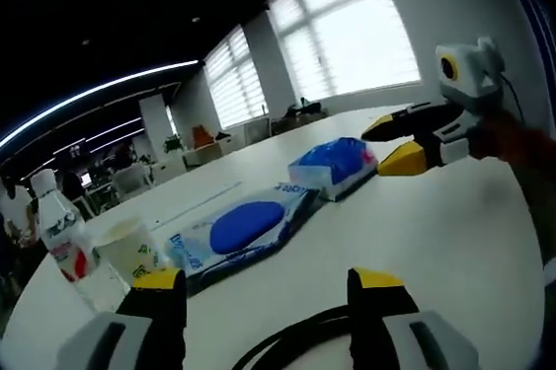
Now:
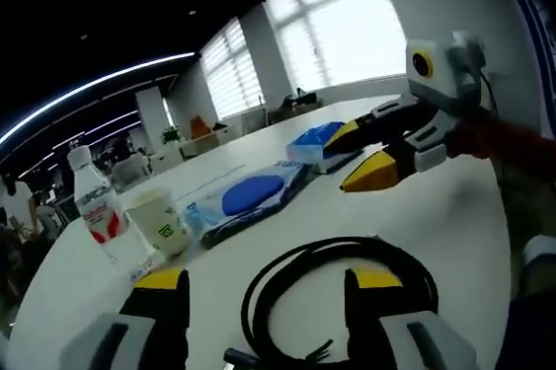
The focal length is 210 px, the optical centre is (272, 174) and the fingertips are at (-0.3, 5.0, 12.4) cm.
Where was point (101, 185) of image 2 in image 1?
[63, 218]
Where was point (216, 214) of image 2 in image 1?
[203, 250]
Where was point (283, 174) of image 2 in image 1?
[285, 201]
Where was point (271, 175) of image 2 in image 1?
[270, 201]
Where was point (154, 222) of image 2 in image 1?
[127, 261]
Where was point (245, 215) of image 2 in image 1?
[234, 257]
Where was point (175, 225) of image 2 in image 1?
[151, 265]
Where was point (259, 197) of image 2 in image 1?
[254, 231]
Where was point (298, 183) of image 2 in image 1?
[301, 214]
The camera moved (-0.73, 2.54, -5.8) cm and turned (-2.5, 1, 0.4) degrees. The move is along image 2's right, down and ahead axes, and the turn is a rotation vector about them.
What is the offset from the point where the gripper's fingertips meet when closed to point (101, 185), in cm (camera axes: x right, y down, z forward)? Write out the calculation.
Match in image 1: (63, 218)
Lens distortion: too large to triangulate
Estimated depth ~ 18.1 cm
Right of the camera ~ -19.7 cm
Down from the camera ~ 1.3 cm
Offset = (right, down, depth) - fingertips = (-19.7, 1.3, 18.1) - (-0.3, 5.0, 12.4) = (-19.4, -3.7, 5.7) cm
Between the fingers? no
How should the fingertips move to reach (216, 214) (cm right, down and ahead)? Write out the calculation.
Match in image 1: (203, 250)
Lens distortion: too large to triangulate
Estimated depth ~ 29.6 cm
Right of the camera ~ -8.1 cm
Down from the camera ~ 5.8 cm
Offset = (right, down, depth) - fingertips = (-8.1, 5.8, 29.6) - (-0.3, 5.0, 12.4) = (-7.8, 0.8, 17.2) cm
Between the fingers? no
